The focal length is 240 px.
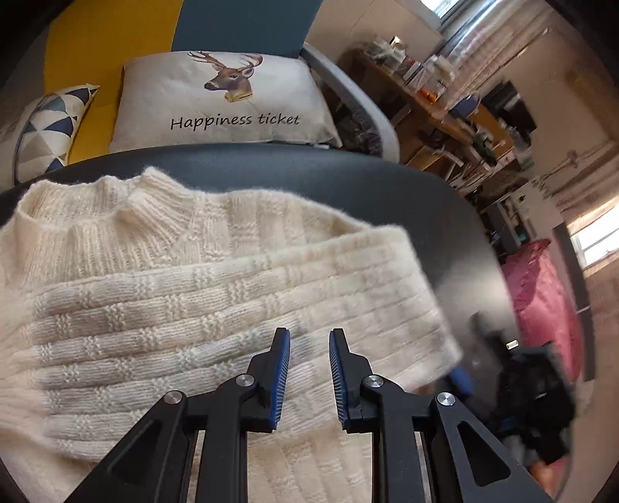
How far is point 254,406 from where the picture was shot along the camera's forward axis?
6.8 centimetres

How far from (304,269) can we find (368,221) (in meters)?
0.116

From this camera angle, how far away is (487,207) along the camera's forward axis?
1.833 m

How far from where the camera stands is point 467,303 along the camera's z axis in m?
0.279

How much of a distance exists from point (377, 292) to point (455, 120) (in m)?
1.312

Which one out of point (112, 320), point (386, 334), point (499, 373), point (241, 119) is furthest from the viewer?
point (241, 119)

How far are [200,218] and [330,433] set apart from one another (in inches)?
6.61

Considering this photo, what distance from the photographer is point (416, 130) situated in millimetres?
706

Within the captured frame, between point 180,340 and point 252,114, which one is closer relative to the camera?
point 180,340

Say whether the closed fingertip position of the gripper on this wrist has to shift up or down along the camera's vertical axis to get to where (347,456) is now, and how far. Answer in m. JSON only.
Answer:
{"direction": "down", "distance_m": 0.093}

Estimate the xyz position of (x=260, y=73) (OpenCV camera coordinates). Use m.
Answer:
(-0.107, -0.433, 0.382)

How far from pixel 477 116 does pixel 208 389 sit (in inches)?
82.23

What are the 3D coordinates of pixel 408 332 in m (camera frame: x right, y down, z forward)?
(0.076, 0.047, 0.168)

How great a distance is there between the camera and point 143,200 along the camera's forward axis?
12.4cm

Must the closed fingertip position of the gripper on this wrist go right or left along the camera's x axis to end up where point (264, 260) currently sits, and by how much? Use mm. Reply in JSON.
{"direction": "left", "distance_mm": 29}

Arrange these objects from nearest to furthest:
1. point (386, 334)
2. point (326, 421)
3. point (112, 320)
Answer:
1. point (112, 320)
2. point (326, 421)
3. point (386, 334)

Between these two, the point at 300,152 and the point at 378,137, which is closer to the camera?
the point at 300,152

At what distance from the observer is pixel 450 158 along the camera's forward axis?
0.799 meters

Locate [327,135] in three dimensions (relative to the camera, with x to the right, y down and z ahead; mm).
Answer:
(45, -330, 514)

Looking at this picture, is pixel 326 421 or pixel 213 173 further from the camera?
pixel 213 173

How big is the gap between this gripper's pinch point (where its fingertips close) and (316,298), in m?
0.032

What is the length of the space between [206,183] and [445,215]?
1.161 feet

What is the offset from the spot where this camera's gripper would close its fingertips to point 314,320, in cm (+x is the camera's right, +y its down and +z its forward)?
(0.3, -0.3, 2.0)

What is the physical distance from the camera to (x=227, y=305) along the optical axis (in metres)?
0.132

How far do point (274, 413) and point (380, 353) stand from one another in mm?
108

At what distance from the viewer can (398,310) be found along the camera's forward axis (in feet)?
0.570

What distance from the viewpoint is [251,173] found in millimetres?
202
